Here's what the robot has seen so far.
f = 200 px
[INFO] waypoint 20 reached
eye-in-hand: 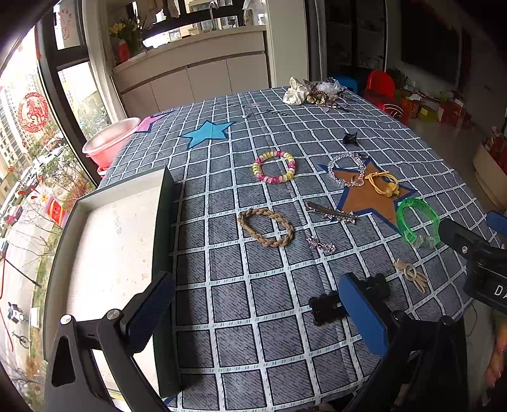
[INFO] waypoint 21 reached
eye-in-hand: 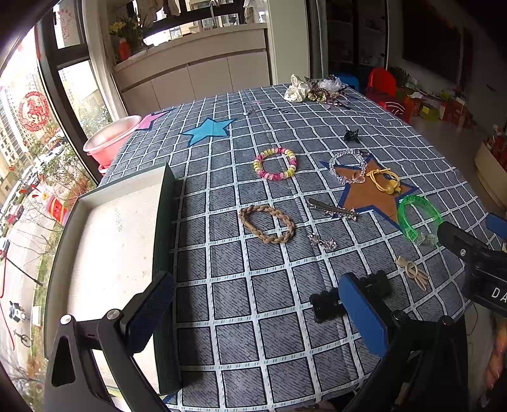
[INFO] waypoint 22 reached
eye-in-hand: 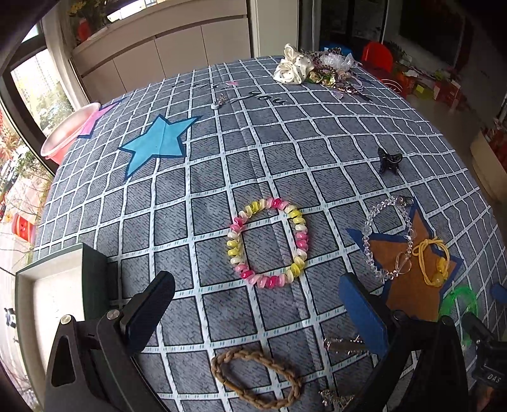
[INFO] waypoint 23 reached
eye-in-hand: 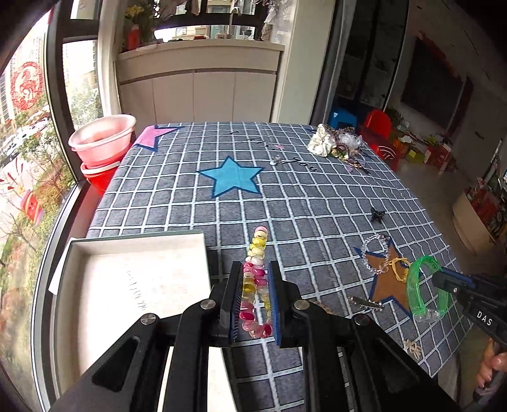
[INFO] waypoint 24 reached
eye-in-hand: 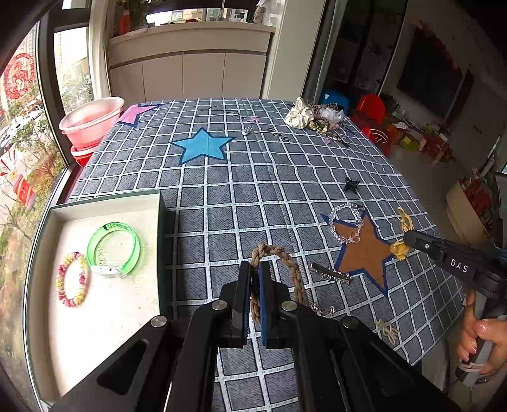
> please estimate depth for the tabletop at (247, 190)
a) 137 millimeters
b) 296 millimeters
b)
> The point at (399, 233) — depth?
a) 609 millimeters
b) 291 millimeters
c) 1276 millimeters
b)
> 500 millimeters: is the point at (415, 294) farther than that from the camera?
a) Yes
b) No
b)
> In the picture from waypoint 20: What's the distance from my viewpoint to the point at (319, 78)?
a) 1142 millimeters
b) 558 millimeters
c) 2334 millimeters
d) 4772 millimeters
a)
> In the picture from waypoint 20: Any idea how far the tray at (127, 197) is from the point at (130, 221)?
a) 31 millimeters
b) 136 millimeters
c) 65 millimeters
c)
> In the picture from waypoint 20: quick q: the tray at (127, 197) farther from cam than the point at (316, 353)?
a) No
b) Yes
b)
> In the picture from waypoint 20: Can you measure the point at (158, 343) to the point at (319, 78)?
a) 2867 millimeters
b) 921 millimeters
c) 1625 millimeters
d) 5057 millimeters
c)
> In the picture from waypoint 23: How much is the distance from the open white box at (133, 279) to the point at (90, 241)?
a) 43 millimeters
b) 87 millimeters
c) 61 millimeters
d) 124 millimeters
b)
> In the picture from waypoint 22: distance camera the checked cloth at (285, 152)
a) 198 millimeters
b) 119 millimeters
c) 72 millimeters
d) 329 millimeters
a)
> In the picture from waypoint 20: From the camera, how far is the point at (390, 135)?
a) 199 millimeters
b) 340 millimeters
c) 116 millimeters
b)
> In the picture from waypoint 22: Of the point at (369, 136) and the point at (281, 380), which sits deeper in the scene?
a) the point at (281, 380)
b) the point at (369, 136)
b)
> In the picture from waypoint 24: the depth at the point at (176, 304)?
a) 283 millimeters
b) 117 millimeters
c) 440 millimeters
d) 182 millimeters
d)
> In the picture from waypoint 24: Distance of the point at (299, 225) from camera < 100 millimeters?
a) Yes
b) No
b)
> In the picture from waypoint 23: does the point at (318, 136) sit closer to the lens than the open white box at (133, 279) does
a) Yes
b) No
b)
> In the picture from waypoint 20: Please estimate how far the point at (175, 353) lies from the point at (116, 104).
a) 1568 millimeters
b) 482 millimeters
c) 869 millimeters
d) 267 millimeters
a)
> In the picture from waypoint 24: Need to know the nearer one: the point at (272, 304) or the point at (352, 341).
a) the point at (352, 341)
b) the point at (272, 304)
a)
